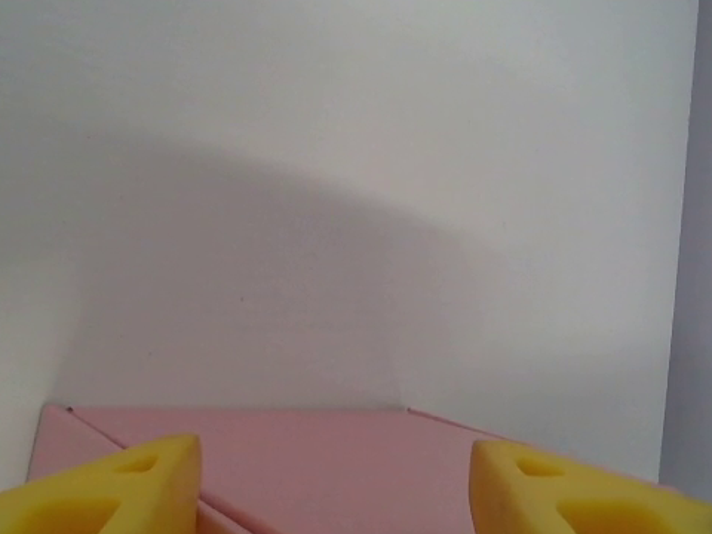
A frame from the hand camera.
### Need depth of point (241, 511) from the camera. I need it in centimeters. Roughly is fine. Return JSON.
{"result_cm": 9}

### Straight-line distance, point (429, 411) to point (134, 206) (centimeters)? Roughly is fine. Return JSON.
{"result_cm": 17}

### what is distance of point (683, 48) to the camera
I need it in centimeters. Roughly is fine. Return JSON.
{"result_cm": 56}

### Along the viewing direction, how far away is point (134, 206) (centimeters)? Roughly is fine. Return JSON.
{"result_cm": 15}

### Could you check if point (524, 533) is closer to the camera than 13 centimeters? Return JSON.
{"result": true}

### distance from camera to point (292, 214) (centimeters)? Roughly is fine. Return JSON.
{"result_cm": 19}

